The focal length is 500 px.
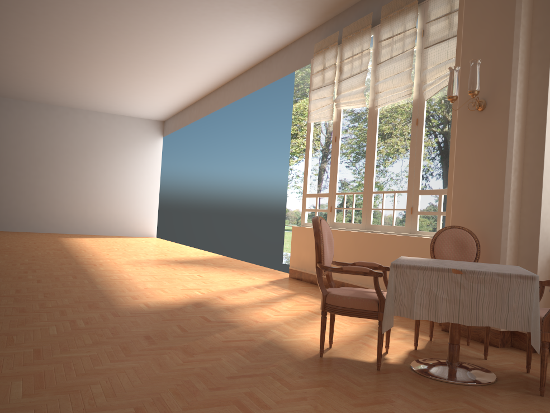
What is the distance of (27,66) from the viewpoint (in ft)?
37.4

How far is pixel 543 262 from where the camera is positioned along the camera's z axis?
377 centimetres

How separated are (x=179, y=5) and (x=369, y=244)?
460cm

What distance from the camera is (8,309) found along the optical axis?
13.5 feet

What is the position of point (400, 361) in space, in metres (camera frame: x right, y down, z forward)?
(0.83, 1.03, 3.27)

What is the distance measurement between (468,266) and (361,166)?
362 cm

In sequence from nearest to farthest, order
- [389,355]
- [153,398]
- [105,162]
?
1. [153,398]
2. [389,355]
3. [105,162]

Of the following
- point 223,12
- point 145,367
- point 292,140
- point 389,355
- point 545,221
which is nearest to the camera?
point 145,367

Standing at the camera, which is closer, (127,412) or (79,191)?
(127,412)

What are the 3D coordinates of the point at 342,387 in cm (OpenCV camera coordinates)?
(37, 98, 267)

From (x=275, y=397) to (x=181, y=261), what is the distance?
271 inches

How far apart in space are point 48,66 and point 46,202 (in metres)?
5.54

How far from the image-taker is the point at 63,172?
15.7m

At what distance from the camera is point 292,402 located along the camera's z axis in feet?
7.88

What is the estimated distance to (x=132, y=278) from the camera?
6.45 m

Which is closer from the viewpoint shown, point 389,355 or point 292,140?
point 389,355

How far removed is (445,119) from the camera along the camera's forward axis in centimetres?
521

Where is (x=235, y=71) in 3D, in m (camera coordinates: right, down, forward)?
(-0.85, -2.90, 10.70)

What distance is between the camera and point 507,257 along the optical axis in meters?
3.86

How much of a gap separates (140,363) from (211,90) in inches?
410

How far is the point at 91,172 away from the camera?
52.8 ft

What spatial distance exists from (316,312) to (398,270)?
213 centimetres

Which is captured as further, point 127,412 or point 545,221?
point 545,221
